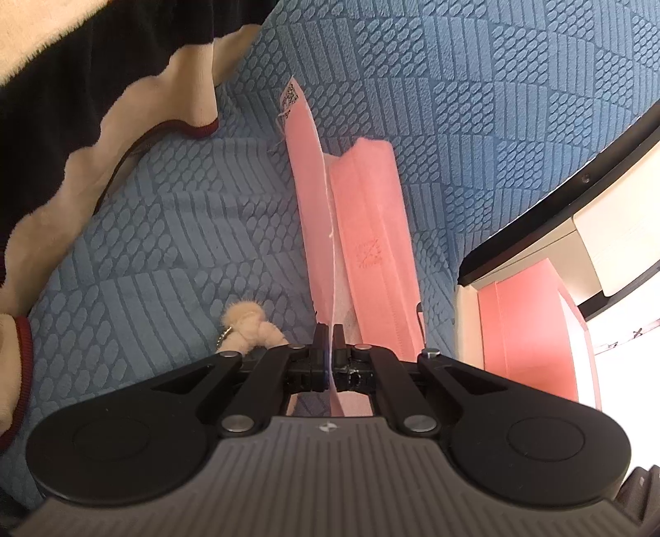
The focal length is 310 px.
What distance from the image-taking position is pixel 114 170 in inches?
7.47

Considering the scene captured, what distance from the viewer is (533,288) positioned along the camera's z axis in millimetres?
378

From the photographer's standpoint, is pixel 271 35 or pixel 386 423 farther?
pixel 271 35

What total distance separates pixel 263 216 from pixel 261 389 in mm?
199

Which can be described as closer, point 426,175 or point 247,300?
point 247,300

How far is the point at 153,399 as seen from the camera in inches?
2.30

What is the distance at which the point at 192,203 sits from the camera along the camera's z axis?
0.21m

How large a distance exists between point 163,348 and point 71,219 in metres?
0.11

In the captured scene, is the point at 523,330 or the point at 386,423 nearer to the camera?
the point at 386,423

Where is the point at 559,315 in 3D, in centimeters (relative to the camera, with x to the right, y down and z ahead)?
(30.0, 8.9, 32.2)

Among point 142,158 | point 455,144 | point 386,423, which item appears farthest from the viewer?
point 455,144

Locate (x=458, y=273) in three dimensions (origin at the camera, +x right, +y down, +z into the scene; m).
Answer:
(0.172, 0.034, 0.401)

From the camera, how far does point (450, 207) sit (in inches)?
14.02

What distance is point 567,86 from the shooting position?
0.717ft

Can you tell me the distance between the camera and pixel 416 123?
293 millimetres

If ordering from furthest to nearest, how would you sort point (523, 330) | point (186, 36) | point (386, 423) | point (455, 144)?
point (523, 330)
point (455, 144)
point (186, 36)
point (386, 423)

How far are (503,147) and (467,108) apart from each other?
0.06 meters

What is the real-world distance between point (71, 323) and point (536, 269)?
0.52m

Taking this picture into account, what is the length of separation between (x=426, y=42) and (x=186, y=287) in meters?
0.28

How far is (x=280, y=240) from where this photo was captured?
0.838 ft

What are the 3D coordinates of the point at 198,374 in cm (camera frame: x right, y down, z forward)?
(-3.8, 3.6, 7.9)

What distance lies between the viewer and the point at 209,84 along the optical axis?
0.22 meters

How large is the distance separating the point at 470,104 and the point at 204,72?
24.6 centimetres
